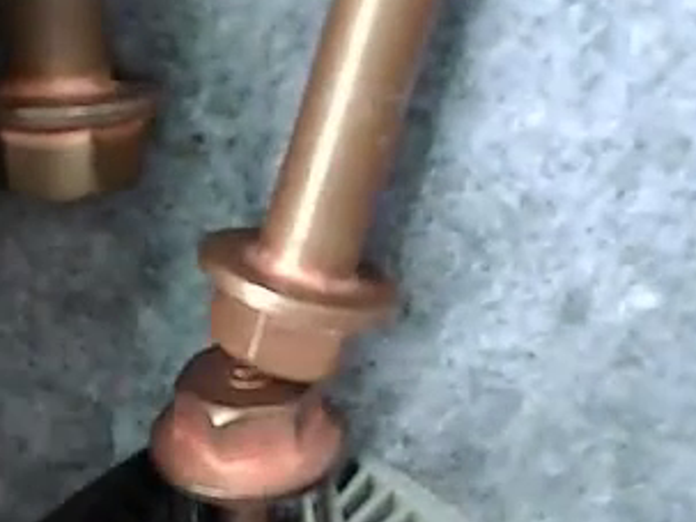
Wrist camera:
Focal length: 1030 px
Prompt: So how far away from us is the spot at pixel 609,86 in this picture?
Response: 105 mm

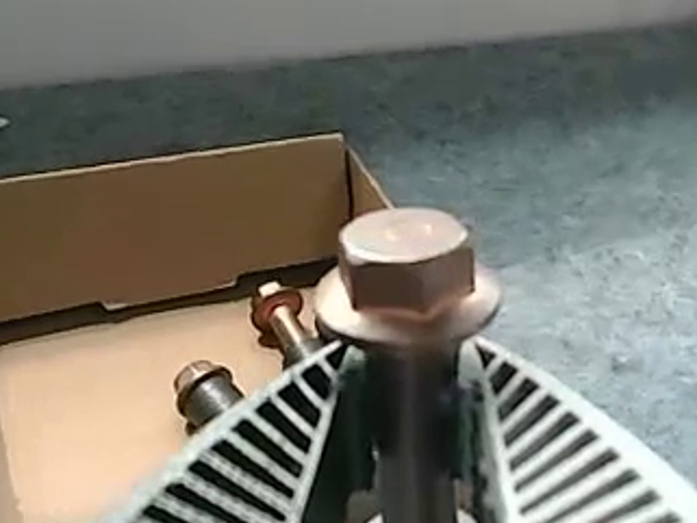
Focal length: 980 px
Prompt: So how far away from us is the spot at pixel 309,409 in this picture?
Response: 118 mm

